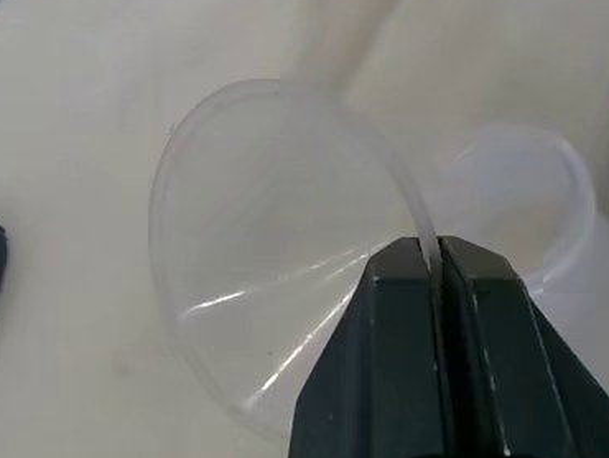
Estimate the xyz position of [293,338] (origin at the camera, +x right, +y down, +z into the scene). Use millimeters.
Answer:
(-2, 23, 141)

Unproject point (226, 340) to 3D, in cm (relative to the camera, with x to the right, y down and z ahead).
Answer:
(-1.7, 2.4, 14.6)

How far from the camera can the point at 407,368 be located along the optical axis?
0.207ft

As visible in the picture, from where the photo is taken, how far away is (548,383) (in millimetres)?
62

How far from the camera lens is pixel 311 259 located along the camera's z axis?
145 millimetres

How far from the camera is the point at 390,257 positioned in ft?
0.273

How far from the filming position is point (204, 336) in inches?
5.86

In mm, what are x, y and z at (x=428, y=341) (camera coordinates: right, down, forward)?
(13, 12, 66)

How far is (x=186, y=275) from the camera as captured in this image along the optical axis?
0.153m

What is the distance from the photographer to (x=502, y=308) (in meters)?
0.070

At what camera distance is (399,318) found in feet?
0.227

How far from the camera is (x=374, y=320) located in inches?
2.73
